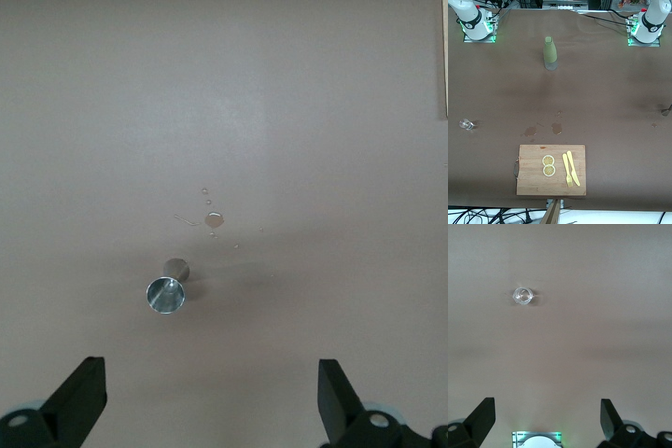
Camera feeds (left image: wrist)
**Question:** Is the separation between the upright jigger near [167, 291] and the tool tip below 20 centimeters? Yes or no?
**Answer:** No

